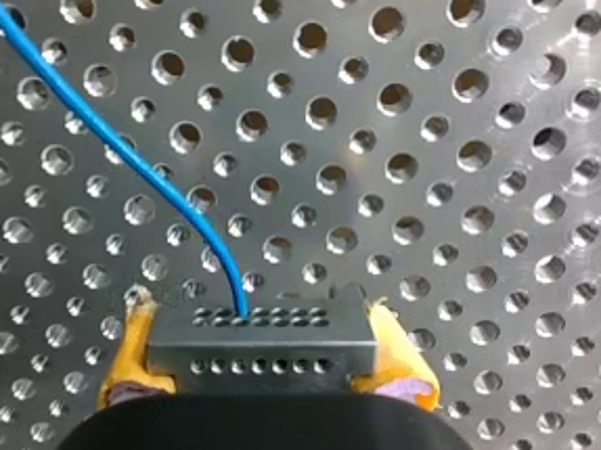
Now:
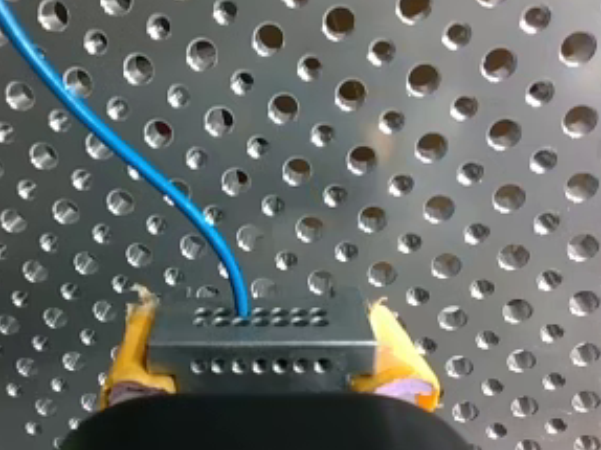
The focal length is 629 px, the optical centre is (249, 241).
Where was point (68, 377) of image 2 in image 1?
out of view
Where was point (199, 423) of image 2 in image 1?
on the gripper
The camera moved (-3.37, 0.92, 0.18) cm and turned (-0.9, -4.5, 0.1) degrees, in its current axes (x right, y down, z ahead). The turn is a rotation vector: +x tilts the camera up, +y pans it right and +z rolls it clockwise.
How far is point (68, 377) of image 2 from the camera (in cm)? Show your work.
Match in image 1: out of view, so can't triangulate
Depth ≈ 24.7 cm
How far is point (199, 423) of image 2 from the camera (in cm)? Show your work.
Match in image 1: it moves with the camera, so can't triangulate
Depth ≈ 8.1 cm
